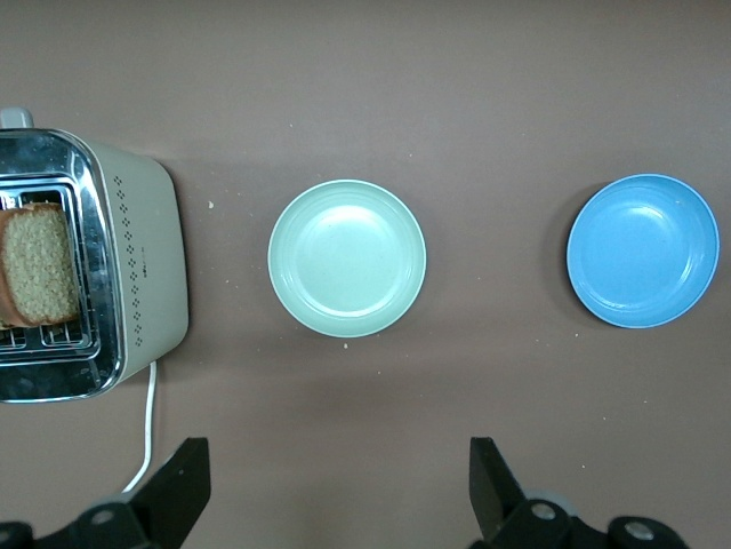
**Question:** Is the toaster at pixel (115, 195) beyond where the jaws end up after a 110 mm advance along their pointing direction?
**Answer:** yes

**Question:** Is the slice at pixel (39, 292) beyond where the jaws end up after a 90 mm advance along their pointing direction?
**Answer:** yes

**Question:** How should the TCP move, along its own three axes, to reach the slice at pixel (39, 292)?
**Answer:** left: 274 mm, up: 32 mm, forward: 217 mm

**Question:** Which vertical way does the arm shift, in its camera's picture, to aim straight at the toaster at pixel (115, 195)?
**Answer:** up

